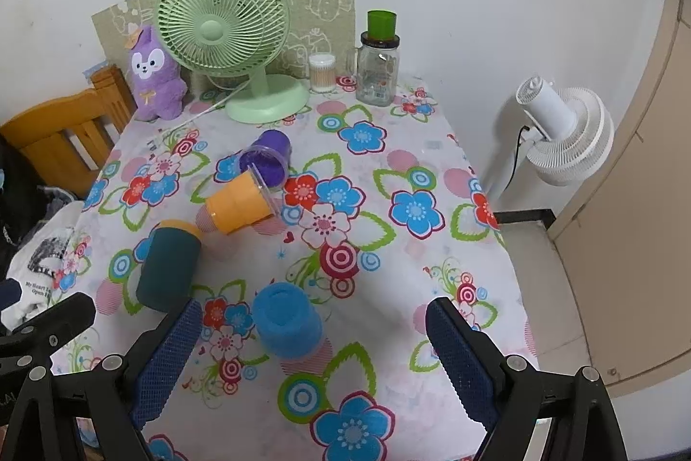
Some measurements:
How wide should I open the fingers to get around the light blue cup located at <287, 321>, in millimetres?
About 58 mm across.
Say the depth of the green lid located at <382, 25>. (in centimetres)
Close to 43.7 cm.
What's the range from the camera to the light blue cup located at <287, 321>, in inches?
Depth: 9.9 in.
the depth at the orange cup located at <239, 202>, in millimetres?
367 mm or so.
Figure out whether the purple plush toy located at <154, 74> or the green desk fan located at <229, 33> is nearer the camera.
The green desk fan is nearer.
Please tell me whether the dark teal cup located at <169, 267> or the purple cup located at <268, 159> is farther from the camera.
The purple cup is the more distant one.
